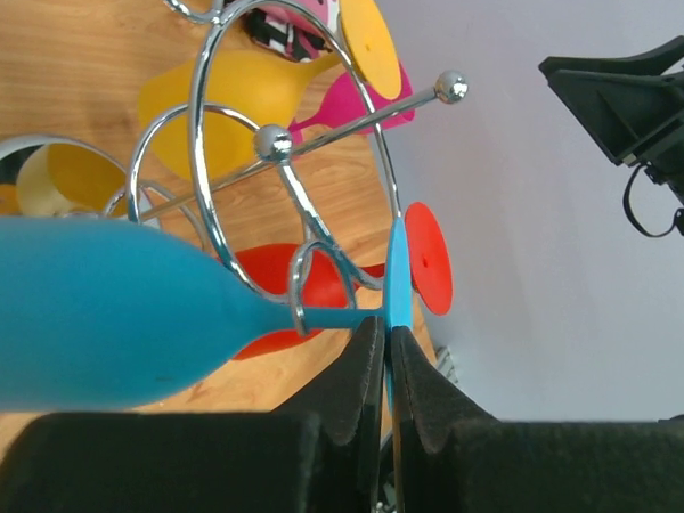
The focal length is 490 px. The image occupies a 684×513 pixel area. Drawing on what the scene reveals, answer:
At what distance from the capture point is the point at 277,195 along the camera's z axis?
1.969 feet

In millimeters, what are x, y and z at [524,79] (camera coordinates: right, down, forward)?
(297, -288, 775)

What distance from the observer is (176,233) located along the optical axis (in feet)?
1.51

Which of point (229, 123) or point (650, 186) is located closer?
point (229, 123)

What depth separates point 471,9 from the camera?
2.584 ft

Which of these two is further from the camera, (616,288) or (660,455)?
(616,288)

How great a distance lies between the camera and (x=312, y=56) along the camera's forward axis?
0.70 m

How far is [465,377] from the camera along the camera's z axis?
95.2 cm

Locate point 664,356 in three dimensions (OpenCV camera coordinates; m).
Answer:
(0.540, 0.167, 0.771)

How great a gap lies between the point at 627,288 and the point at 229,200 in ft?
2.14

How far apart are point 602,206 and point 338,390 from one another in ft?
2.65

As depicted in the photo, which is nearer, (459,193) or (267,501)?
(267,501)

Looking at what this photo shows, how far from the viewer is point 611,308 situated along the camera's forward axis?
79.5 cm

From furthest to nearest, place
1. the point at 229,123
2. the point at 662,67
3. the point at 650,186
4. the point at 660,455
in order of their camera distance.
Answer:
the point at 650,186, the point at 662,67, the point at 229,123, the point at 660,455

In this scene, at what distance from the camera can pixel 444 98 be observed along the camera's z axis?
205mm

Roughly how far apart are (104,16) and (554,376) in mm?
847

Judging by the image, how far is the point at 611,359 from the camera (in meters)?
0.81

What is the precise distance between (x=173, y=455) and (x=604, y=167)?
85.1 centimetres

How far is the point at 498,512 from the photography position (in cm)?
2.9

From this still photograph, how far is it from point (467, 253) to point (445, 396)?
0.83 meters

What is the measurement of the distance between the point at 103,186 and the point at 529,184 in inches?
25.85

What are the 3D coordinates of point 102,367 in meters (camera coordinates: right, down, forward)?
(-0.076, 0.036, 0.163)

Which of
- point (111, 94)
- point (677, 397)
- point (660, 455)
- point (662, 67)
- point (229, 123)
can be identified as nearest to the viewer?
point (660, 455)
